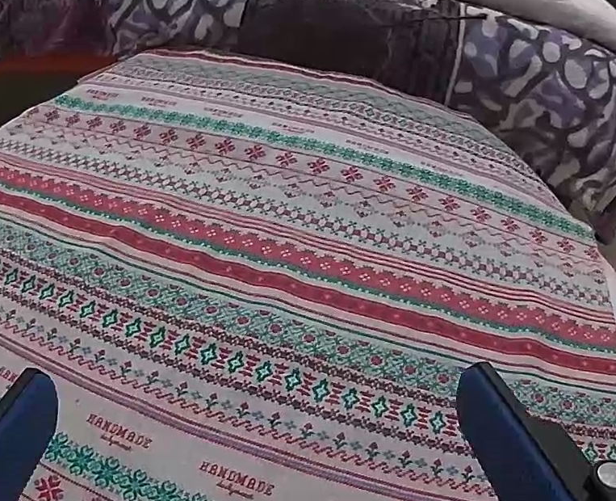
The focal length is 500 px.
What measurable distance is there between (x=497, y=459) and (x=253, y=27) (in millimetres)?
588

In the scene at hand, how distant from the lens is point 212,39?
0.587 metres

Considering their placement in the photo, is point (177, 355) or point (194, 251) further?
point (194, 251)

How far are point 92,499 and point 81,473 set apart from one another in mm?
17

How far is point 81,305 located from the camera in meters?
0.307

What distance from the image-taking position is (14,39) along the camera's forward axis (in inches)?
25.33

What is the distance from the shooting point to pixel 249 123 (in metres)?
0.454

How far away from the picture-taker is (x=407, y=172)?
0.423 metres

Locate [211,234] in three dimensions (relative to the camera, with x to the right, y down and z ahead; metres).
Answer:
(-0.072, -0.012, 0.365)

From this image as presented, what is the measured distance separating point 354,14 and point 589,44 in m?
0.320

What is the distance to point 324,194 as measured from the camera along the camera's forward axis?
0.403 meters

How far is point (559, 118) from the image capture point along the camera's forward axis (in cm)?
53.0

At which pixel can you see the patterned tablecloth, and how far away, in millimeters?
[268, 266], 349 millimeters

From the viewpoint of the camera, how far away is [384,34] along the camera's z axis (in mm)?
552

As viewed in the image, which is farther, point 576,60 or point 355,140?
point 576,60

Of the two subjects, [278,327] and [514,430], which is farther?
[278,327]

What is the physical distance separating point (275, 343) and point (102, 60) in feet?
1.761

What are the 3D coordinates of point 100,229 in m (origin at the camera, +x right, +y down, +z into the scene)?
(-0.158, -0.015, 0.357)
